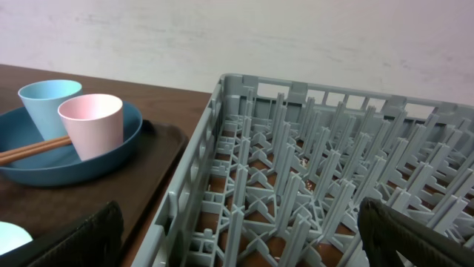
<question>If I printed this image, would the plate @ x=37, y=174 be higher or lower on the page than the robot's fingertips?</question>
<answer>higher</answer>
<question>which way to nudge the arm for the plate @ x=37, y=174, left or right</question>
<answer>left</answer>
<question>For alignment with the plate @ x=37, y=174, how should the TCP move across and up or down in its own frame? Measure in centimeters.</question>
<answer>left 22.4 centimeters and down 8.4 centimeters</answer>
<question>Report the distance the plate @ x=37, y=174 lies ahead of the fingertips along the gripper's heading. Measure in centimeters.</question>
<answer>15.1 centimeters</answer>
